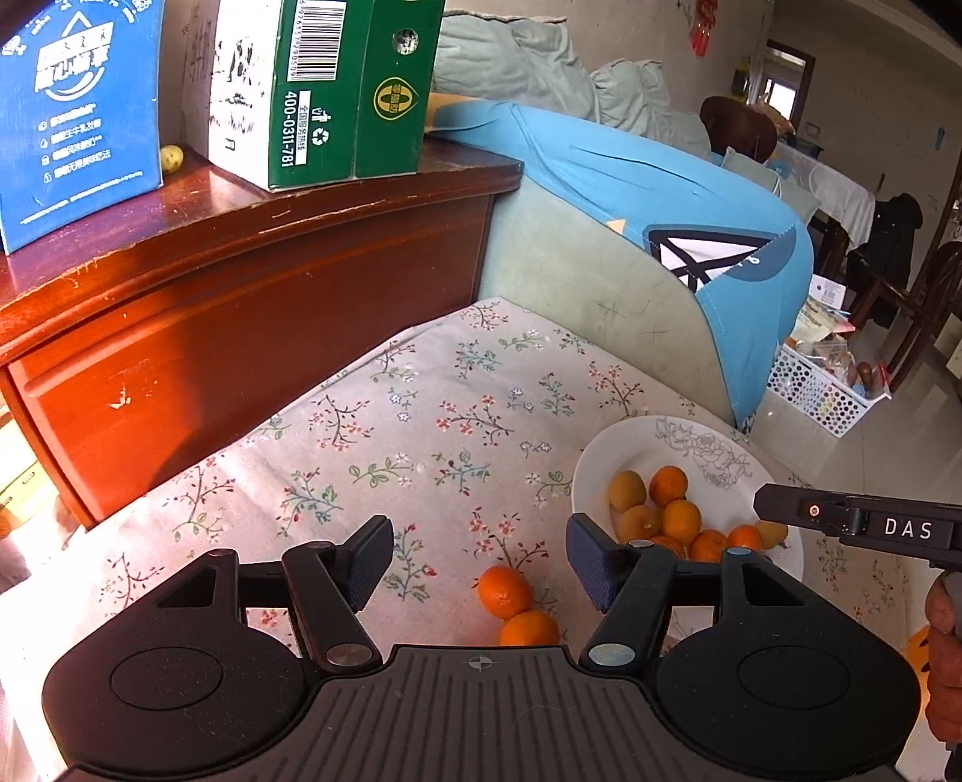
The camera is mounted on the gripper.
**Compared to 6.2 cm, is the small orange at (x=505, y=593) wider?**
no

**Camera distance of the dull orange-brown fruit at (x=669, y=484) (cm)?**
29.5 cm

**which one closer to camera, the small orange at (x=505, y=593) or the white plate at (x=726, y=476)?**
the small orange

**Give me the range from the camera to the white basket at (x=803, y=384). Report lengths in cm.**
102.9 cm

